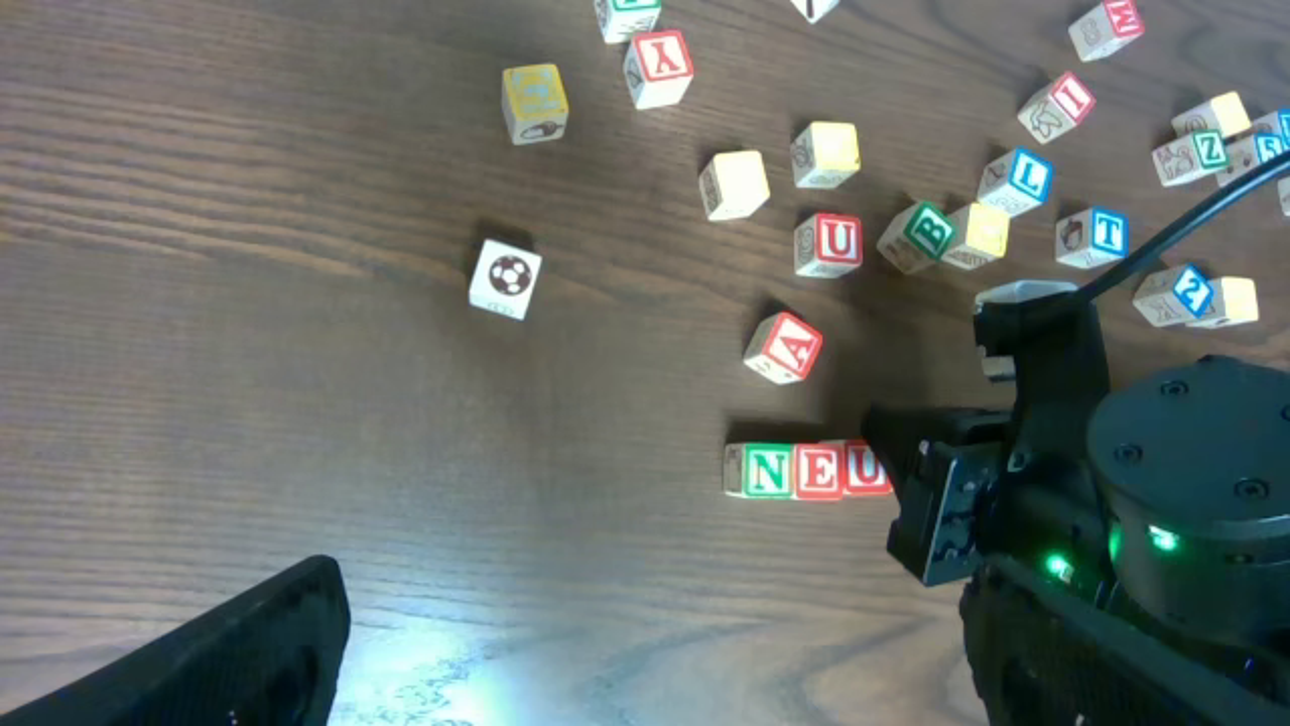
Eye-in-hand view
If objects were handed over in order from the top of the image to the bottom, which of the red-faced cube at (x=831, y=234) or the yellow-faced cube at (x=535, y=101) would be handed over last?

the red-faced cube

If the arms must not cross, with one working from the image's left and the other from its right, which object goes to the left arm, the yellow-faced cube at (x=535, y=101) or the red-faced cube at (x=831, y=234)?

the yellow-faced cube

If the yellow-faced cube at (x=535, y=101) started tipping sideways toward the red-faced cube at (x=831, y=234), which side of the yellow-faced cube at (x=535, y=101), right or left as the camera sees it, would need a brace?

right

